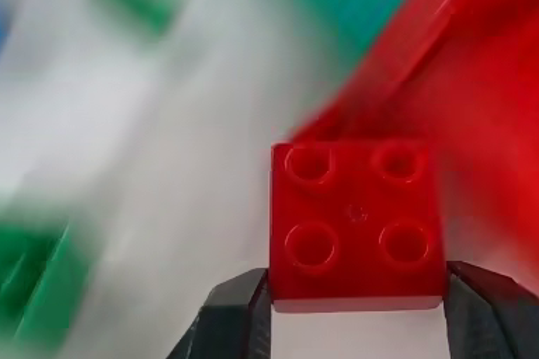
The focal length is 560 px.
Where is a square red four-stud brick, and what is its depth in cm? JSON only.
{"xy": [357, 225], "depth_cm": 9.7}
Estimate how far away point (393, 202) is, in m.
0.10
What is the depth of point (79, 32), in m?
0.22
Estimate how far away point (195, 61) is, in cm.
21.3
